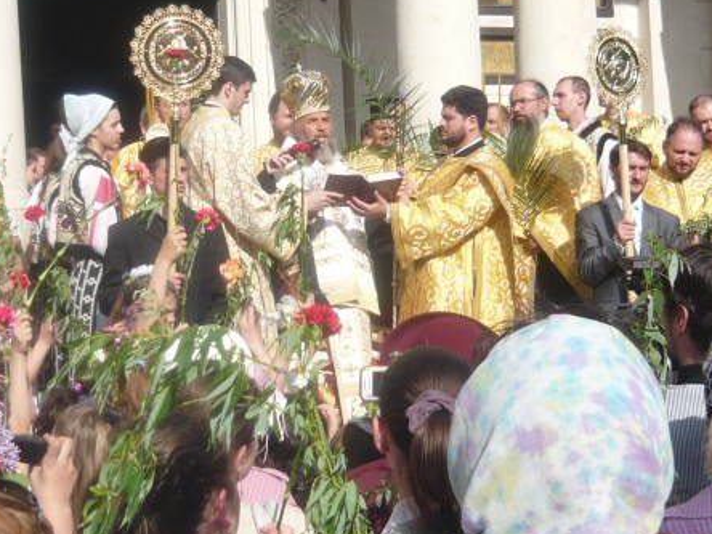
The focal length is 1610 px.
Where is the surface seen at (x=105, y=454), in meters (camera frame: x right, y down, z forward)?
(-0.46, 0.35, 2.97)

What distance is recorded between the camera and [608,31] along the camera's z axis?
806cm

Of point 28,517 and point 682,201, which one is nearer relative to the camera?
point 28,517

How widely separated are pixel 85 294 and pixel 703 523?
4187 millimetres

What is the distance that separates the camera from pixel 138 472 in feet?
8.53

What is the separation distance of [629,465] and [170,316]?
134 inches

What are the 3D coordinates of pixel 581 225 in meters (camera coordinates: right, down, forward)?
(1.00, -0.19, 7.18)

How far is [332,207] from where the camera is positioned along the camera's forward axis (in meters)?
6.99

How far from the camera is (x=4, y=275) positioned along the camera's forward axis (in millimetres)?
5093

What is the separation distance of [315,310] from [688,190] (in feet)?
18.5

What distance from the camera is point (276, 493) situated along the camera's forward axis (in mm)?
3424

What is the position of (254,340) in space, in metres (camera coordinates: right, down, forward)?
(-0.27, 0.19, 4.21)

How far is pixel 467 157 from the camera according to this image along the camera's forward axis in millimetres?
7602

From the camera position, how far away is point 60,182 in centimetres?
756

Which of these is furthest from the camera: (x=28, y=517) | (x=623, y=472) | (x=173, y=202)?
(x=173, y=202)

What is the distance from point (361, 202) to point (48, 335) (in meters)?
2.05

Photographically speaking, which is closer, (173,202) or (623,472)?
(623,472)

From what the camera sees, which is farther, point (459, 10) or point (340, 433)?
point (459, 10)

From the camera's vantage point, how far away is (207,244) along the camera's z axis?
6.53 m

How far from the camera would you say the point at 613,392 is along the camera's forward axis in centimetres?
207

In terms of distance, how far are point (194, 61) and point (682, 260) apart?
2718mm

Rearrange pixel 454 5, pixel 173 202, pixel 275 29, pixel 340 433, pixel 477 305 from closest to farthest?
1. pixel 340 433
2. pixel 173 202
3. pixel 477 305
4. pixel 454 5
5. pixel 275 29

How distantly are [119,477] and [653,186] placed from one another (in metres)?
6.68
